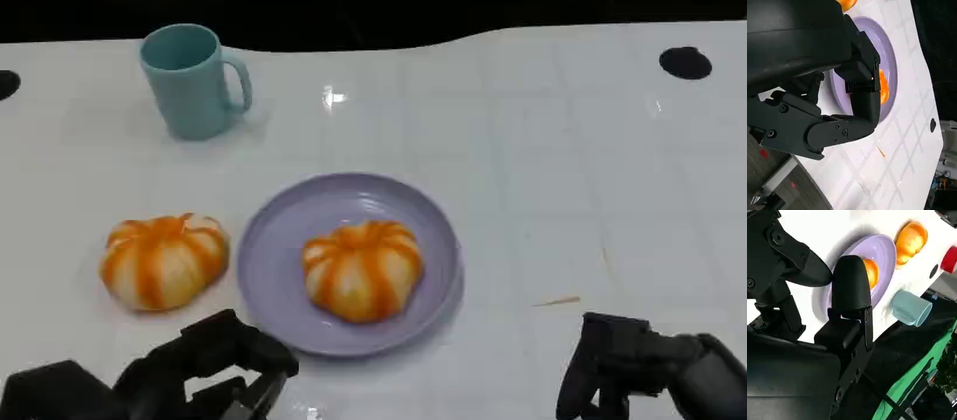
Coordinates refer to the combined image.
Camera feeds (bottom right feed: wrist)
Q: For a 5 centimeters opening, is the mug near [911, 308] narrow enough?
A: no
